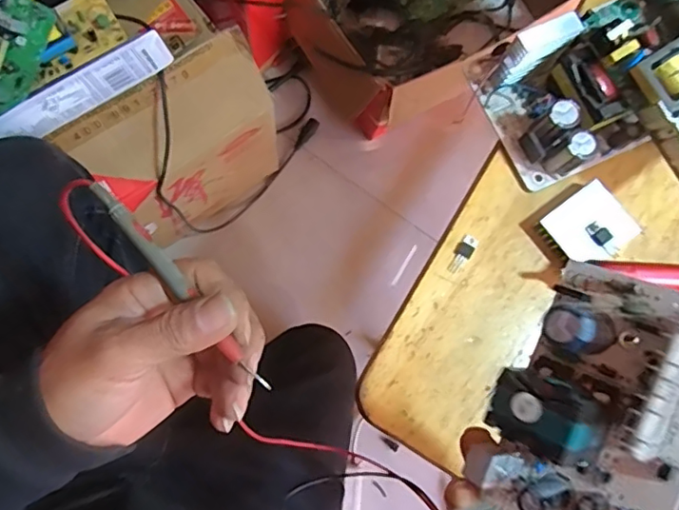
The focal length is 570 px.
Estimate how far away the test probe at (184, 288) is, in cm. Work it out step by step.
Edges: (104, 186), (254, 378)
True size ≈ 12.8 cm
Size in the image = sqrt((254 - 104)^2 + (378 - 186)^2) = 244 px
Distance from the camera = focal length * true size / size in the image = 570 * 12.8 / 244 = 29.9 cm
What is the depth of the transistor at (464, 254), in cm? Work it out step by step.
Edges: (472, 236), (450, 272)
True size ≈ 3.0 cm
Size in the image = sqrt((472 - 450)^2 + (272 - 236)^2) = 42 px
Distance from the camera = focal length * true size / size in the image = 570 * 3.0 / 42 = 40.7 cm
